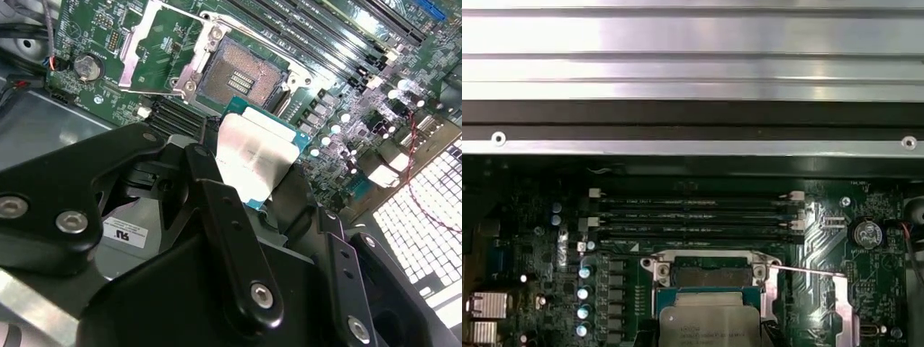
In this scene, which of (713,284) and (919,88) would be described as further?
(919,88)

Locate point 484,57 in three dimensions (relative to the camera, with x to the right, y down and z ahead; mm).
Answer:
(-181, -101, 307)

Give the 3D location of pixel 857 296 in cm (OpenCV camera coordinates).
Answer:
(12.0, 9.0, 25.8)

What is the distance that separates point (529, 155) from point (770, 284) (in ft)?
0.628

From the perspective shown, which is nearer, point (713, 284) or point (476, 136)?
point (476, 136)

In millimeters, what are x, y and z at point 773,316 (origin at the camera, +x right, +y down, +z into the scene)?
(56, 100, 245)

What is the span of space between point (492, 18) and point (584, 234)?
0.210m

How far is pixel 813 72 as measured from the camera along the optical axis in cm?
30.4

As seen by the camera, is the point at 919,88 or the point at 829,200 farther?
the point at 919,88

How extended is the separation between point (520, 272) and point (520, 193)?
60 millimetres

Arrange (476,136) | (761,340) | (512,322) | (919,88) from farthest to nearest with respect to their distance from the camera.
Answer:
1. (919,88)
2. (512,322)
3. (761,340)
4. (476,136)

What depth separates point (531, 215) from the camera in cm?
26.4

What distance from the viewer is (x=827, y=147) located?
0.391ft

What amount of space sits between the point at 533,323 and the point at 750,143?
0.744 ft

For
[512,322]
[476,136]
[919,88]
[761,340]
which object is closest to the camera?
[476,136]

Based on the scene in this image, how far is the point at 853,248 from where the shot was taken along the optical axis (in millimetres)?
262

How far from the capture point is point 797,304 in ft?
0.843

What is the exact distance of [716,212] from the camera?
263mm

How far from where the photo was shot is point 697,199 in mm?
264

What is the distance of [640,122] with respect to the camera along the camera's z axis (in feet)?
0.392

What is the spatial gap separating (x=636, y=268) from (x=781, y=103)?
0.182 m

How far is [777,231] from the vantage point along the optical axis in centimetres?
26.0

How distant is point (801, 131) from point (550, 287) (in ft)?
0.722
